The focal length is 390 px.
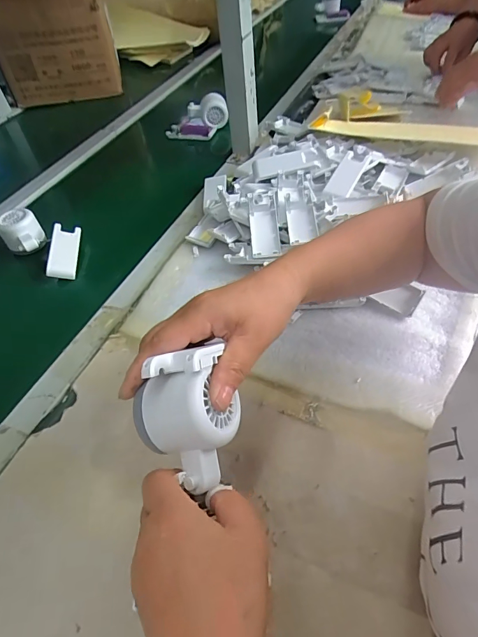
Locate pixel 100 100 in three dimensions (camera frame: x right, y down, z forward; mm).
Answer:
(-365, -573, 1030)

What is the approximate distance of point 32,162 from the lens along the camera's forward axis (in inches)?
39.72

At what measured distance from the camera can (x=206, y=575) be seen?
196mm

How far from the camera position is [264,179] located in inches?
24.15

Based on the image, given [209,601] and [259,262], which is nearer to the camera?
[209,601]

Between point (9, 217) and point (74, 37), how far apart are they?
0.59 meters

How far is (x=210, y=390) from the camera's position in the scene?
248 millimetres

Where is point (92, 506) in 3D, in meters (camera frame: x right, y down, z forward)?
(-0.137, 0.177, 0.362)

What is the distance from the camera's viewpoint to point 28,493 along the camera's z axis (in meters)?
0.37

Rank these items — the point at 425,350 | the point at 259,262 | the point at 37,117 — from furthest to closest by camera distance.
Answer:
the point at 37,117 > the point at 259,262 > the point at 425,350

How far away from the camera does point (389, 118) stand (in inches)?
28.61

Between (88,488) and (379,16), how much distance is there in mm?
1480

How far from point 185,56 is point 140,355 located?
3.947 feet

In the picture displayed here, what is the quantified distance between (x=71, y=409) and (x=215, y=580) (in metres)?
0.29

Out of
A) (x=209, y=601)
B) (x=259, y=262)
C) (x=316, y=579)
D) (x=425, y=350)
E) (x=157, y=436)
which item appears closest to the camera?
(x=209, y=601)

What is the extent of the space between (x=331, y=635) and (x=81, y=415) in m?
0.30

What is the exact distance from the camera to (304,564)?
31.8cm

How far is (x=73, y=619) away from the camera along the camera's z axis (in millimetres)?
309

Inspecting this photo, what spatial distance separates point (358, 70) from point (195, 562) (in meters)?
1.01

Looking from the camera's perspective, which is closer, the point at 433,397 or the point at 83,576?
the point at 83,576

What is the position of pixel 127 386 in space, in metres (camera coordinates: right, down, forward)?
(-0.076, 0.046, 0.262)

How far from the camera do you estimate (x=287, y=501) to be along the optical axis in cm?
35.3

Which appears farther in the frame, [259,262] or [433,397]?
[259,262]
